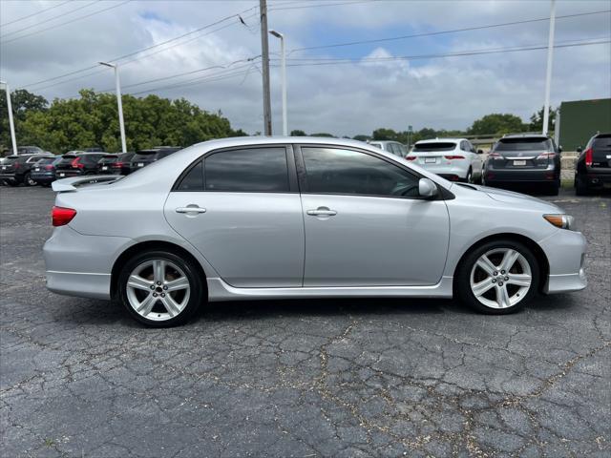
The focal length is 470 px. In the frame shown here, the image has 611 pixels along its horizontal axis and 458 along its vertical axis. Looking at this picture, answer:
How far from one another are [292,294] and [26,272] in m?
4.07

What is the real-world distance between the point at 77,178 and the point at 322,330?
2850 mm

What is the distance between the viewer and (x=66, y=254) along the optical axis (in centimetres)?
386

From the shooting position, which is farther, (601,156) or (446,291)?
(601,156)

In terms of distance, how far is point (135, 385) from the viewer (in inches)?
119

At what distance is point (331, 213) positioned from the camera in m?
3.83

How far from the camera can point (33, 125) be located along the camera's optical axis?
51812 millimetres

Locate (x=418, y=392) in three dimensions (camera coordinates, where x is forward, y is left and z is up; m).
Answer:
(2.87, -0.69, -1.00)

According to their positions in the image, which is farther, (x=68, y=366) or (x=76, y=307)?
(x=76, y=307)

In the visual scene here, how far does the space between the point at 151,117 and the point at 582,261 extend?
61.0m

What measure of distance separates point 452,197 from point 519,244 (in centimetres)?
72

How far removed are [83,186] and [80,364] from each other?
67.4 inches

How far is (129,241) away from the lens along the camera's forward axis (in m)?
3.80

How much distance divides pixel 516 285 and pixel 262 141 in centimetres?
255

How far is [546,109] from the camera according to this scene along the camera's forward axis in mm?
19156

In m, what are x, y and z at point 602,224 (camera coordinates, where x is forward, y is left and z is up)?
(8.39, -5.32, 0.08)

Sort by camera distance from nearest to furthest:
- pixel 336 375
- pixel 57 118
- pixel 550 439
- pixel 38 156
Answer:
pixel 550 439
pixel 336 375
pixel 38 156
pixel 57 118

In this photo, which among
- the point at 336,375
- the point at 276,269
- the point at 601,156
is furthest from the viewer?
the point at 601,156

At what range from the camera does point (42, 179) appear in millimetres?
23250

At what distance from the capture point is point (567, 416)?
2.62 metres

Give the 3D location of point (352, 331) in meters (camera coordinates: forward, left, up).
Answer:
(3.77, -0.38, -0.82)

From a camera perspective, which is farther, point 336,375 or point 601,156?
point 601,156

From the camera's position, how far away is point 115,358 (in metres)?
3.43
